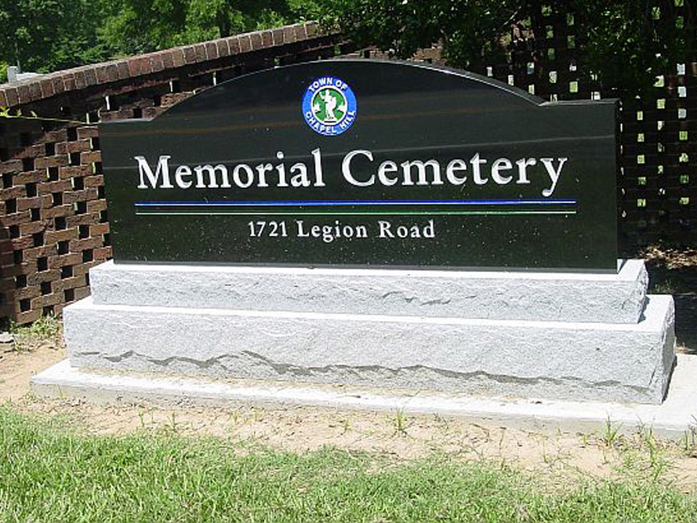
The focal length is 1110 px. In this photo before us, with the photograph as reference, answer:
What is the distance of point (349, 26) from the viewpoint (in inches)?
316

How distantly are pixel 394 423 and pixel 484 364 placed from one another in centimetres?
53

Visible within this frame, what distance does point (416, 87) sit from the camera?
5463mm

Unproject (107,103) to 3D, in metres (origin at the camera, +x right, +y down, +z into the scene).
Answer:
(-1.76, -1.15, 8.10)

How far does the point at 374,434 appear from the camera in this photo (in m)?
5.30

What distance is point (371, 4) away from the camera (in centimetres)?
767

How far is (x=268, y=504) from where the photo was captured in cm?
454

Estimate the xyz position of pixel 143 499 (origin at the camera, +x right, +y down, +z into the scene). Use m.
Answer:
(-0.86, 1.00, 4.64)

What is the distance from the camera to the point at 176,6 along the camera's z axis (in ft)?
73.0

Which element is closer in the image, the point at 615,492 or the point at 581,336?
the point at 615,492

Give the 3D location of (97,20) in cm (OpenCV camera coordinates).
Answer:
(-1267, -1215, 5593)

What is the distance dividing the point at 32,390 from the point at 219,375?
1.14 metres

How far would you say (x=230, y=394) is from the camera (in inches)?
229

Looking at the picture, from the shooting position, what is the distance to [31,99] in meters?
7.65

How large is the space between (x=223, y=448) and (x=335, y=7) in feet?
12.3

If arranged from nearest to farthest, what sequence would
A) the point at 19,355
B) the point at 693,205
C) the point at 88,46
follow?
the point at 19,355
the point at 693,205
the point at 88,46

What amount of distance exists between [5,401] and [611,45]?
13.2 feet

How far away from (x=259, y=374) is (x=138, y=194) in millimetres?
1268

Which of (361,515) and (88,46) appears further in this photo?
(88,46)

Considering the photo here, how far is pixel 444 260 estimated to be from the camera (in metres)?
5.60

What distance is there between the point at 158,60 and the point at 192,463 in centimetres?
409

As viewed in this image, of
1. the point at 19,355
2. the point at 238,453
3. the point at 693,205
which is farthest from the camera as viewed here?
the point at 693,205
